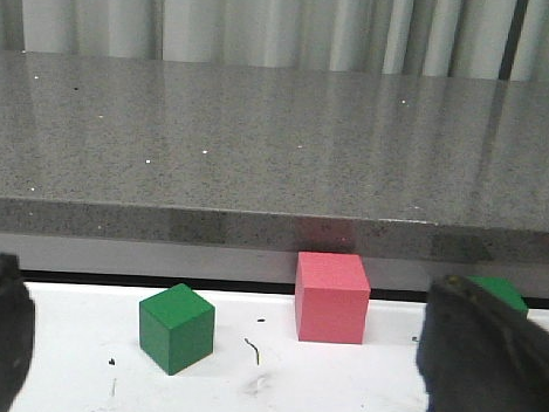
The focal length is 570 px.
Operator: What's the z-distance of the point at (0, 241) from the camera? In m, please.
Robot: approximately 0.575m
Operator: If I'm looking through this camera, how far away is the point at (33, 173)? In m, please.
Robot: approximately 0.603m
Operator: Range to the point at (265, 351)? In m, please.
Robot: approximately 0.528m
